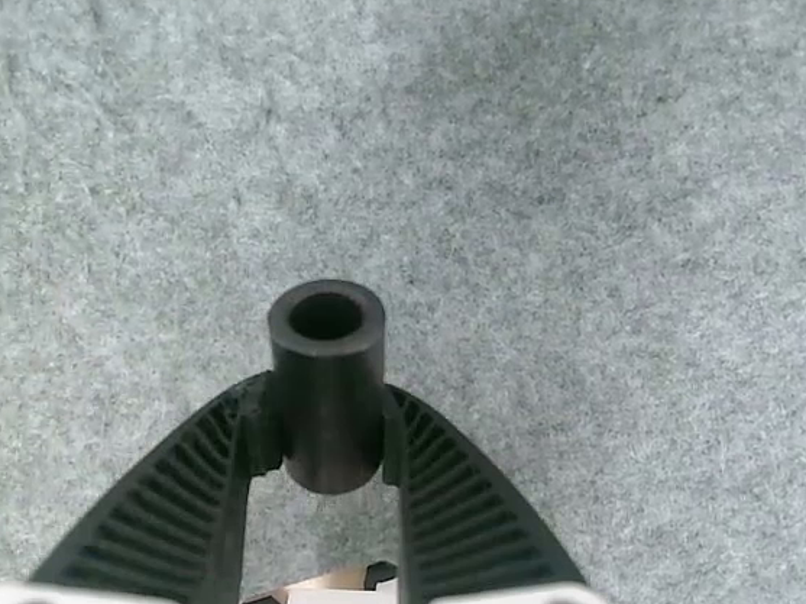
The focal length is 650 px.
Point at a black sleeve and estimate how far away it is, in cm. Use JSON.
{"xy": [324, 380], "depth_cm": 11.3}
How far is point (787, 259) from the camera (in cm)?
24.9
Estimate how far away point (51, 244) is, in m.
0.249
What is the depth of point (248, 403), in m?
0.123
